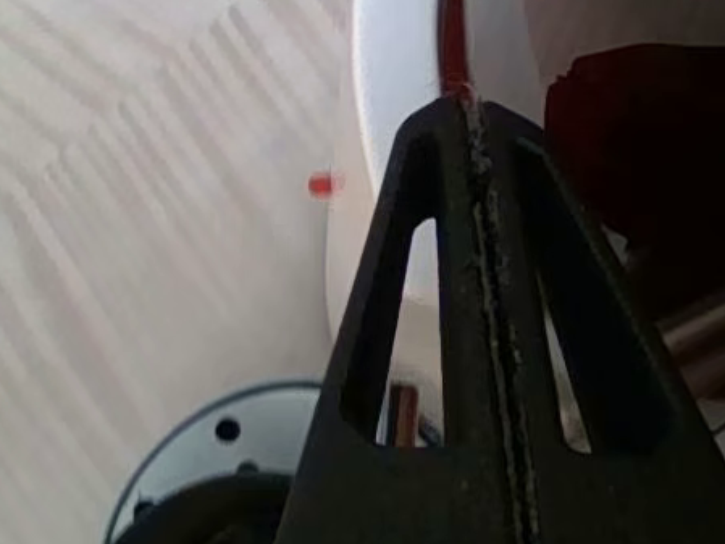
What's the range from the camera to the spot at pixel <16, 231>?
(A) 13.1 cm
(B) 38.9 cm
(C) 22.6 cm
(B) 38.9 cm
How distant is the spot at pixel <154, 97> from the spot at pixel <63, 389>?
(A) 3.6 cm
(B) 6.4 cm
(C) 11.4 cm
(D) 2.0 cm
(C) 11.4 cm
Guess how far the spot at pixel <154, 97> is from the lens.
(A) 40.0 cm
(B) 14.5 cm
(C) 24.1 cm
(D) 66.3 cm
(A) 40.0 cm
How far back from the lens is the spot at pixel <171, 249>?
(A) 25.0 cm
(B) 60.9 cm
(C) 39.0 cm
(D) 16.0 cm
(C) 39.0 cm
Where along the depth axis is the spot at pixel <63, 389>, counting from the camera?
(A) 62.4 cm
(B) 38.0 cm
(B) 38.0 cm
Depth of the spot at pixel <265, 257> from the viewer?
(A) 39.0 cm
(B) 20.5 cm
(A) 39.0 cm
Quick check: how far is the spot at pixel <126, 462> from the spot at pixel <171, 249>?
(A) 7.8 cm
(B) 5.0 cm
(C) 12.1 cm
(A) 7.8 cm
